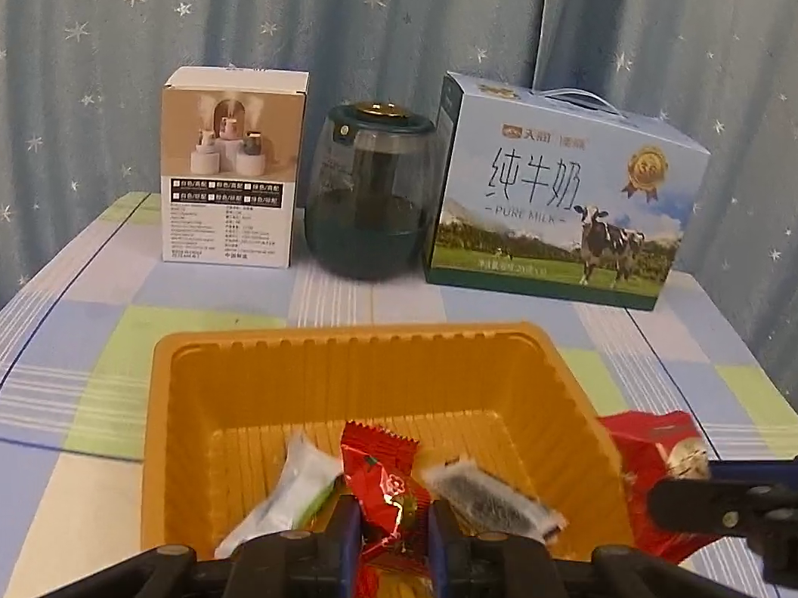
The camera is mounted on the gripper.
Prompt: In the actual world, the white box near (229, 125) is how far from the red candy near (661, 445) in mm?
Response: 445 mm

Prompt: For my lab report, what is the width of the dark green jar in mm?
Response: 116 mm

Prompt: Distance, the dark green jar near (372, 173) to the orange plastic tray near (493, 395) in mm?
Response: 233 mm

